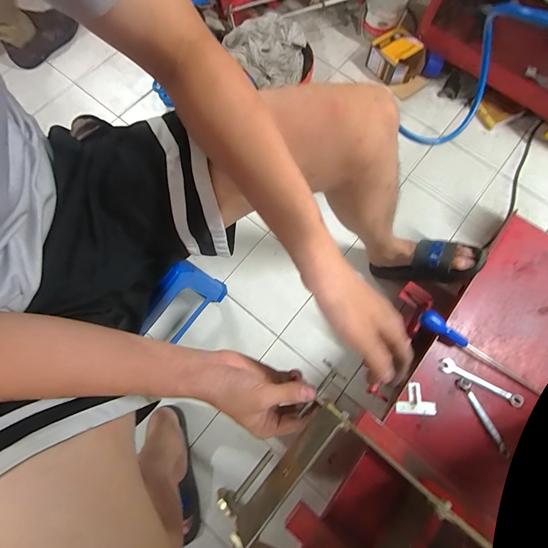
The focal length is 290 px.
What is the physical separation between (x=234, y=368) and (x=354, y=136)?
0.272m

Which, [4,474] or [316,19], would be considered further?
[316,19]

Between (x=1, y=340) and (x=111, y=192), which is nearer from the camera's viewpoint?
(x=1, y=340)

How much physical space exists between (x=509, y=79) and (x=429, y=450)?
3.246 ft

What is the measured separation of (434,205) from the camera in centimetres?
82.2

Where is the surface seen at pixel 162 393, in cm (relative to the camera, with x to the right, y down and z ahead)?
(-11.2, 12.0, 29.3)

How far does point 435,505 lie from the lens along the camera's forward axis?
0.960ft

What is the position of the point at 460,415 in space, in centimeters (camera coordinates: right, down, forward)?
(32.5, 24.6, 51.0)

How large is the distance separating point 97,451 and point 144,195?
11.22 inches

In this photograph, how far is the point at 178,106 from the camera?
29.5cm

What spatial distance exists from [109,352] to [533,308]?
721 millimetres

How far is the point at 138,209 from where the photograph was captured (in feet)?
1.251

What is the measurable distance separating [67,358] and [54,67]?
1061 mm

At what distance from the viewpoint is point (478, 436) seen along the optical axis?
0.501m

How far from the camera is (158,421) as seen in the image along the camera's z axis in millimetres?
612

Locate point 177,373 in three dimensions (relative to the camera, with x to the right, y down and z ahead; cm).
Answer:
(-9.8, 10.1, 29.6)

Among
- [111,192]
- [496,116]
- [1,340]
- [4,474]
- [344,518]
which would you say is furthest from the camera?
[496,116]

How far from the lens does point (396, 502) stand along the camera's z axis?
1.563 ft

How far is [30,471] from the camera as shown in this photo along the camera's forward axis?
9.56 inches

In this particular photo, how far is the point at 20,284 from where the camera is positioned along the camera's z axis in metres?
0.305

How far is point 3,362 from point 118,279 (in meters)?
0.153

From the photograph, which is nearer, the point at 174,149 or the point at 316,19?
the point at 174,149

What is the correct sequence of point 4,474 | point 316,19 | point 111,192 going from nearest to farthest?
point 4,474 < point 111,192 < point 316,19
